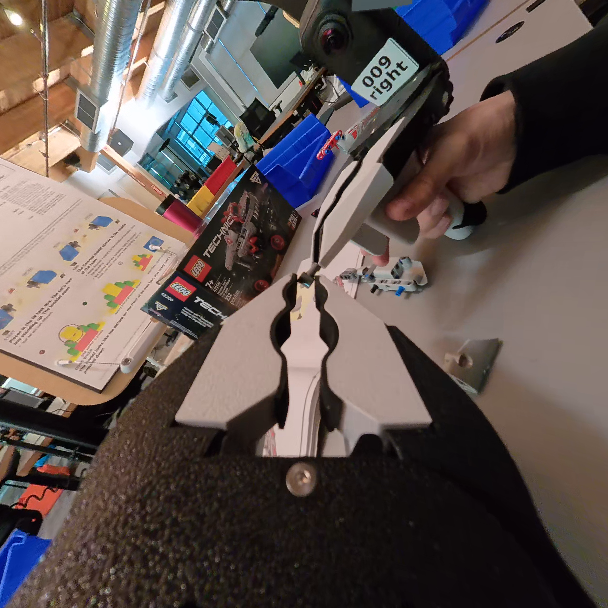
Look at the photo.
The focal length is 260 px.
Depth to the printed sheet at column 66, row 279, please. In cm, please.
Around 41.9 centimetres.
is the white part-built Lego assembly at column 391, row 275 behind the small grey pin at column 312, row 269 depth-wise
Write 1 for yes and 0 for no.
1
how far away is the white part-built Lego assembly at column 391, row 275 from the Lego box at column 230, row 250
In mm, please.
It comes to 267 millimetres.
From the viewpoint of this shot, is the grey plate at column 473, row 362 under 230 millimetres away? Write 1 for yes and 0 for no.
1
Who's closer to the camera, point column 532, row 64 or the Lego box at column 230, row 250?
Point column 532, row 64 is nearer the lens.
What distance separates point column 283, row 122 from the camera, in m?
Somewhere near 2.867 metres.
